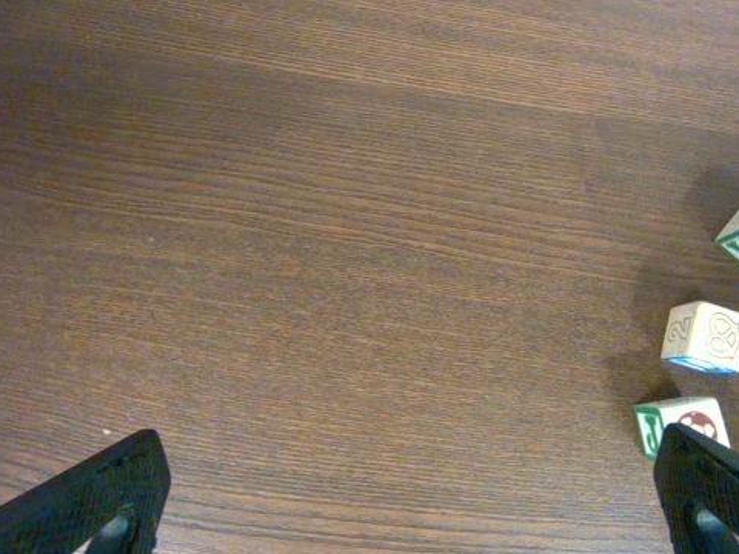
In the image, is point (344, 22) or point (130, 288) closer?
point (130, 288)

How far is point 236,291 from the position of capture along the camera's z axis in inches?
11.63

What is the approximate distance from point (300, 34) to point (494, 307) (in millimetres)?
215

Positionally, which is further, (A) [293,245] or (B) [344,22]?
(B) [344,22]

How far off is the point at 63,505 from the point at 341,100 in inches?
11.22

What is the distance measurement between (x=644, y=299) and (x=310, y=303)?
19.5cm

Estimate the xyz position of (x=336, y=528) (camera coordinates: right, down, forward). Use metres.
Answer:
(-0.017, 0.132, 0.264)

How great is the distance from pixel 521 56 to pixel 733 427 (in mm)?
258

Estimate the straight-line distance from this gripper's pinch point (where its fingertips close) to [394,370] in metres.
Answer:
0.19

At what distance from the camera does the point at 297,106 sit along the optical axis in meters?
0.32

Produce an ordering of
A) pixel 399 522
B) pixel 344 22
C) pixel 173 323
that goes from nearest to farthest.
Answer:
pixel 399 522 < pixel 173 323 < pixel 344 22

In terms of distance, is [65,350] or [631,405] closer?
[631,405]

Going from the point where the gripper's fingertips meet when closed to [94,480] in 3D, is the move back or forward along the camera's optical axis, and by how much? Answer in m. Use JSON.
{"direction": "back", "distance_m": 0.017}

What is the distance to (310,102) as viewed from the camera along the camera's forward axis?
0.32 meters

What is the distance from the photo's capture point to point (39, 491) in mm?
72

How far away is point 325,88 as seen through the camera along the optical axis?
320mm

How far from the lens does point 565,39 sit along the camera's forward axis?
317 mm

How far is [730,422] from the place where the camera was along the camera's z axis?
26.1 centimetres

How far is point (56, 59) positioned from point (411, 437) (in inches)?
12.75

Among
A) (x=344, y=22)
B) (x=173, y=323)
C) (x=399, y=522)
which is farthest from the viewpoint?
(x=344, y=22)

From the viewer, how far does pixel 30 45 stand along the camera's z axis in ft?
1.11

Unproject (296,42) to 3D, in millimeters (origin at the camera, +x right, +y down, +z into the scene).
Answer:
(-47, -152, 328)

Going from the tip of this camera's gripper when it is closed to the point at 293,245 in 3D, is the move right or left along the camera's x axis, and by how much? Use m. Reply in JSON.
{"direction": "left", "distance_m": 0.052}

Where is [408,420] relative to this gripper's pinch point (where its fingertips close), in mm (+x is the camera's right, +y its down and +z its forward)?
(14, 45, 179)

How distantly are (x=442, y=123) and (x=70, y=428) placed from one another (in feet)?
0.90

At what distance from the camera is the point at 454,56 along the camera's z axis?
319mm

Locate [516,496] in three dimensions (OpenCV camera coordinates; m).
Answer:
(0.079, 0.118, 0.261)
